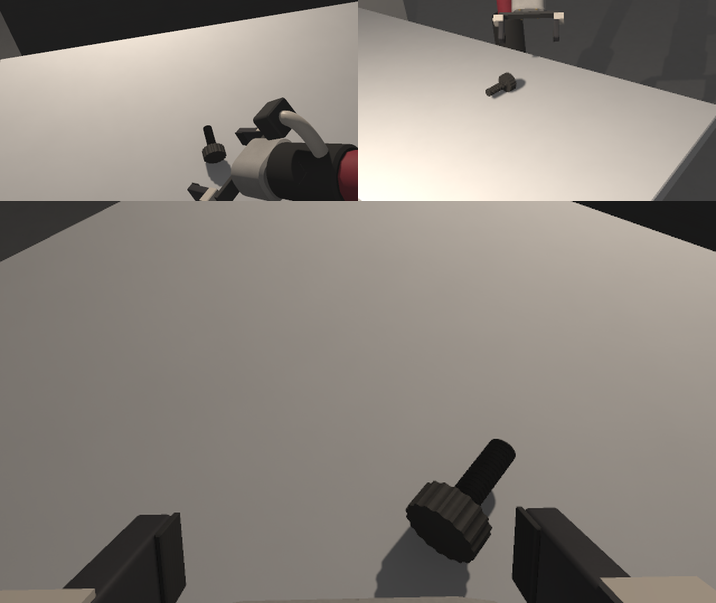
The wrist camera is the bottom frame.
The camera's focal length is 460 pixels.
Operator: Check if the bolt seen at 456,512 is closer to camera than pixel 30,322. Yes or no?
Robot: yes
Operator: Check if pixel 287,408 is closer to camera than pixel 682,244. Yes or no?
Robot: yes
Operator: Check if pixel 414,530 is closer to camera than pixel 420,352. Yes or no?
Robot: yes
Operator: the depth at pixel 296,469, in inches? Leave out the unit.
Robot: 10.1
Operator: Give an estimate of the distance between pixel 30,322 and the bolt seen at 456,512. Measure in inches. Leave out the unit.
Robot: 12.2
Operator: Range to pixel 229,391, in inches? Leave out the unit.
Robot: 11.3
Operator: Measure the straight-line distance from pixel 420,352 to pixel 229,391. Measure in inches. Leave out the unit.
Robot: 5.0
